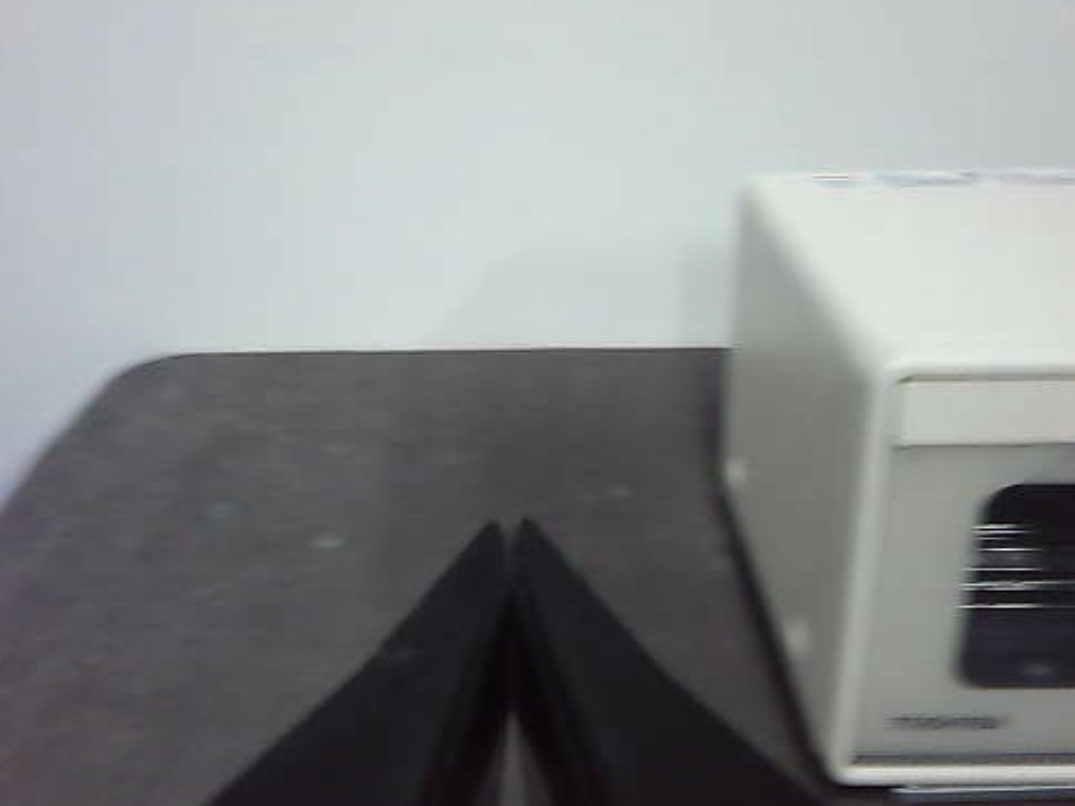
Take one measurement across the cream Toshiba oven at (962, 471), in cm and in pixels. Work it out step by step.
Real size: about 26.5 cm
Edges: (962, 172), (962, 782)
Size in pixels = 782 - 172 = 610 px
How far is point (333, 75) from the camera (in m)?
0.704
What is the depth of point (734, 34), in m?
0.696
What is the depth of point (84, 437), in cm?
67.9
